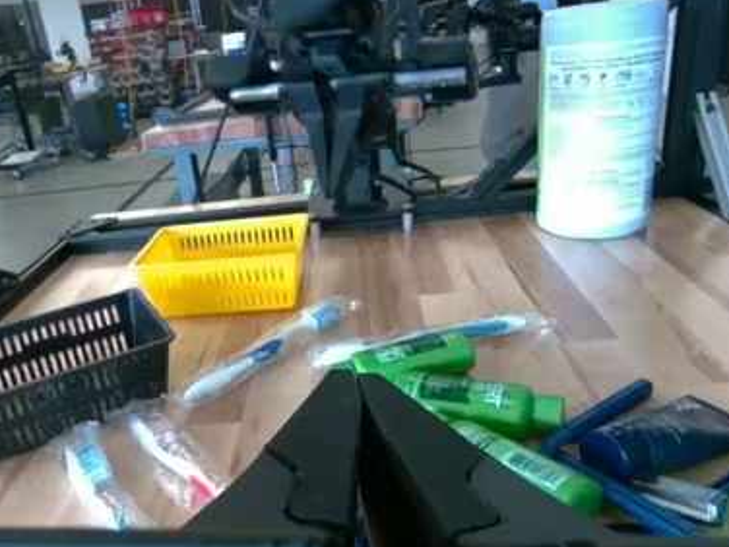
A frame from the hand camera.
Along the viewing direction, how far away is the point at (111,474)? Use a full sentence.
From the viewpoint of this photo, the point at (111,474) is 13.8 inches away.
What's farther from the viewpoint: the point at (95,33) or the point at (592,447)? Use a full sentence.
Checking the point at (95,33) against the point at (592,447), the farther from the camera turns out to be the point at (95,33).
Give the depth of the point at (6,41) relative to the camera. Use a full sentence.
In camera coordinates, the point at (6,41) has a depth of 168.3 inches.
